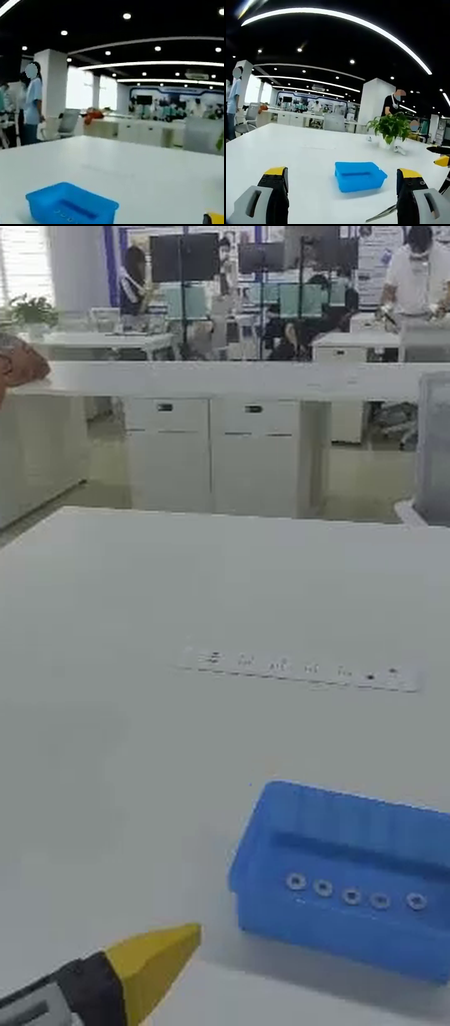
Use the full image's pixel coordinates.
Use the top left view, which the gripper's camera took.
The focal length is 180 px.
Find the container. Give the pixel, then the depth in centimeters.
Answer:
(72, 212), 34.7 centimeters

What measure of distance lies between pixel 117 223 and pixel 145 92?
5383 millimetres

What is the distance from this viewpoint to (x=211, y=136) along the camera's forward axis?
1.587 metres

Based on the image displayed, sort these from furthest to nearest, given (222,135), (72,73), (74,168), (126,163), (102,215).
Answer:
(72,73) → (126,163) → (74,168) → (222,135) → (102,215)

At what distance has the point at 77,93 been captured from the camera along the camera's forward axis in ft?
17.702

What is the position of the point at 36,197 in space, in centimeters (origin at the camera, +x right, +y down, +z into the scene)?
(-16.6, 18.7, 33.2)

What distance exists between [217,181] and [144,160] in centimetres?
37.3

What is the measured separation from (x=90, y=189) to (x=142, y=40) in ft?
12.836

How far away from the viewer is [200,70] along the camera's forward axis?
4974 millimetres

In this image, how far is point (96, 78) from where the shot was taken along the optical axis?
5528 millimetres

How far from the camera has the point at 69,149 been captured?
94.1cm

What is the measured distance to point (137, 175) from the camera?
0.631 meters

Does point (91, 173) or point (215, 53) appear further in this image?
point (215, 53)

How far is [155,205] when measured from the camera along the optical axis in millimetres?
408

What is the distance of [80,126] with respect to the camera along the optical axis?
3.412 meters

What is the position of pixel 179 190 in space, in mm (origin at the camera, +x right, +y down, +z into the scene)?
(217, 244, 494)

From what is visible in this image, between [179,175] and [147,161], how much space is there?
0.647ft

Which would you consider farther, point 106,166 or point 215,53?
point 215,53
